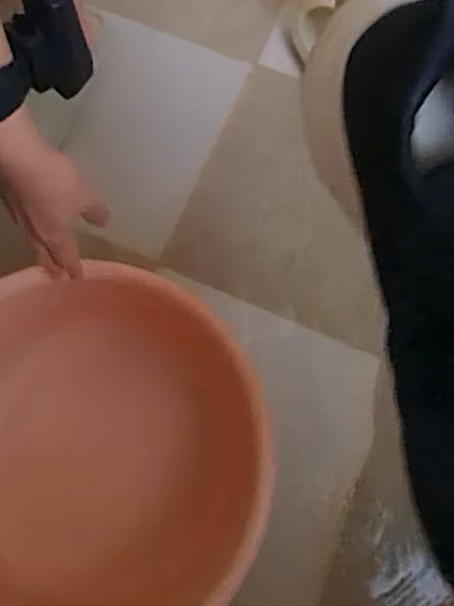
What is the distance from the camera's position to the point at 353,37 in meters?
0.262

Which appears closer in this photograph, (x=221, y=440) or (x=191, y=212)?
(x=221, y=440)

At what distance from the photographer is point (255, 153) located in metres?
0.770

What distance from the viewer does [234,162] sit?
0.777 meters

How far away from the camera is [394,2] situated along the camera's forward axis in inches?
9.88

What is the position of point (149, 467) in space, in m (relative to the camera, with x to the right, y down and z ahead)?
(-0.081, 0.167, 0.686)

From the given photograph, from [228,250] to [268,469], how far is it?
10.45 inches

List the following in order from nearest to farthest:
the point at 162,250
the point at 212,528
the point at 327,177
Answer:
the point at 327,177, the point at 212,528, the point at 162,250

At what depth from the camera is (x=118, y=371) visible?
28.02 inches

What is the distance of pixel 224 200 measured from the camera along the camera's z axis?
769mm

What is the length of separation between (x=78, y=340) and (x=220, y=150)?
0.288m

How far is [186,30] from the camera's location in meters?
0.827

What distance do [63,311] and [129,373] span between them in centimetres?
10.0

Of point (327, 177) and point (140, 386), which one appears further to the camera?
point (140, 386)

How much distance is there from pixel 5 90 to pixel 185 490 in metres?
0.456

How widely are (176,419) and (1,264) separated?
294mm

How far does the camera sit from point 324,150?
0.923 feet

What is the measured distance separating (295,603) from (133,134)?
0.540 m

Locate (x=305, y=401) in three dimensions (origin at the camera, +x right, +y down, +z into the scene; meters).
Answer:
(0.086, 0.105, 0.730)

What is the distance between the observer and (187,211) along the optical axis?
2.531 ft

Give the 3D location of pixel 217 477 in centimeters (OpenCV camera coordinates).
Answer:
(-1.1, 17.5, 68.2)

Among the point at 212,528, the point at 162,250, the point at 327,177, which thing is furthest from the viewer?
the point at 162,250

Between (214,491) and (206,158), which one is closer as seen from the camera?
(214,491)
